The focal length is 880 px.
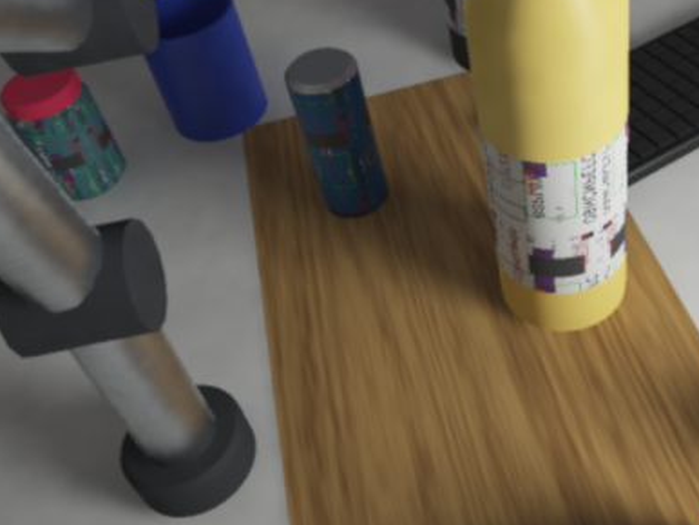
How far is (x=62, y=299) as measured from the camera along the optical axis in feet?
1.40

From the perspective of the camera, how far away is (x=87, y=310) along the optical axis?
17.07 inches

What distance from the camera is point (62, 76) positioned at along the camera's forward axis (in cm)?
73.6

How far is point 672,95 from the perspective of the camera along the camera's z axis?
0.70 meters

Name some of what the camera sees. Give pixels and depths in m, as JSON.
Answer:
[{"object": "jar", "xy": [64, 131], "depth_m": 0.736}]

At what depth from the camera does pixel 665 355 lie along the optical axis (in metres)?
0.56

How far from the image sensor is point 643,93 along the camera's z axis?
709mm

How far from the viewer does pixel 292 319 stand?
2.131 ft

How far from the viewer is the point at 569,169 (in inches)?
18.89
